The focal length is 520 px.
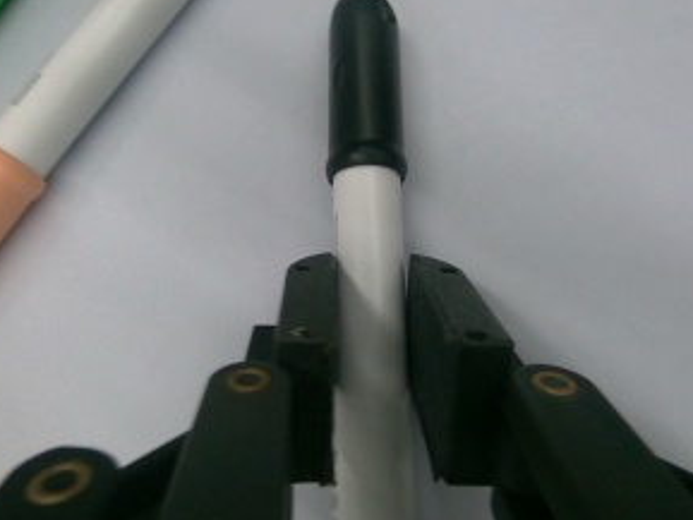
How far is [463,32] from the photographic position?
0.438 ft

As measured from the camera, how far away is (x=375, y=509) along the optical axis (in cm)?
8.2

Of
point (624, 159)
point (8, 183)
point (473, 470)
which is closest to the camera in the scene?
point (473, 470)

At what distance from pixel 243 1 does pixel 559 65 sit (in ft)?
0.269

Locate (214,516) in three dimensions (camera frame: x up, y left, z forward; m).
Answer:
(-0.024, 0.012, 0.048)

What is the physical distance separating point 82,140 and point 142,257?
34 mm

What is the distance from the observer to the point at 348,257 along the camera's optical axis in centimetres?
9.1

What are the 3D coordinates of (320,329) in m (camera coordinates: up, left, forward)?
(-0.010, 0.004, 0.072)

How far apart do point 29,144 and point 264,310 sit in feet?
0.202

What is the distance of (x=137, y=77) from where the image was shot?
0.416 feet

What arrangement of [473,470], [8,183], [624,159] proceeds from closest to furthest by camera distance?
[473,470] < [8,183] < [624,159]

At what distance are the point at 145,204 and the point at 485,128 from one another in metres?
0.083

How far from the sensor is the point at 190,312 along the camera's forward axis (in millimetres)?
113

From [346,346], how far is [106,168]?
0.075m

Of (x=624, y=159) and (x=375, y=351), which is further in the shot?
(x=624, y=159)

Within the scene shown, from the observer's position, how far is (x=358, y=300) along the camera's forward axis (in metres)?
0.089

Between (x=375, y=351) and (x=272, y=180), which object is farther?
(x=272, y=180)

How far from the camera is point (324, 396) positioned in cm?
7.1

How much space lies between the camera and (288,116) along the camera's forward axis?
12.6cm

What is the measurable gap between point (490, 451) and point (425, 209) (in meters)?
0.060

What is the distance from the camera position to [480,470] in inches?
2.97

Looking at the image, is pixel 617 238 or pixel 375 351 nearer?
pixel 375 351

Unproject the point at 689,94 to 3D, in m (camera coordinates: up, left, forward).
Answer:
(0.040, -0.083, 0.131)
